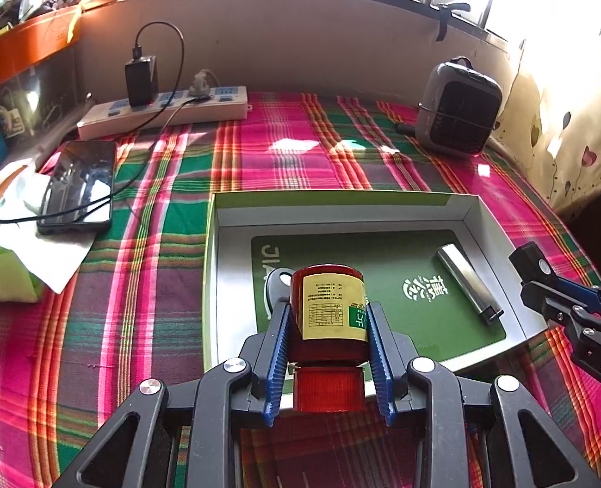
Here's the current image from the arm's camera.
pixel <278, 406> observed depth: 0.077 metres
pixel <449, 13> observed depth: 0.353 metres
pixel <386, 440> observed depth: 0.129 metres
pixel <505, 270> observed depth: 0.203 metres
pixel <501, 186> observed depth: 0.335 metres
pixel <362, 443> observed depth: 0.128 metres
